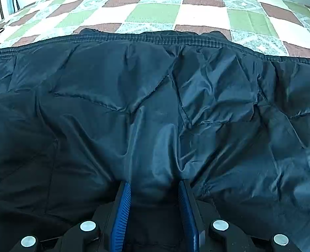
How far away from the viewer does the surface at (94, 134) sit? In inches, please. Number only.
4.8
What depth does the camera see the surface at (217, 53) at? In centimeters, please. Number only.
16.0
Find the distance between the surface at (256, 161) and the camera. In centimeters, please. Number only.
10.4
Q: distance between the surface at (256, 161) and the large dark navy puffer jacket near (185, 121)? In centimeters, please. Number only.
5.1
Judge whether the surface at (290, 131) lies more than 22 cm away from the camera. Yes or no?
no
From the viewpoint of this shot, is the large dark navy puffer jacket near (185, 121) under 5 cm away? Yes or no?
no
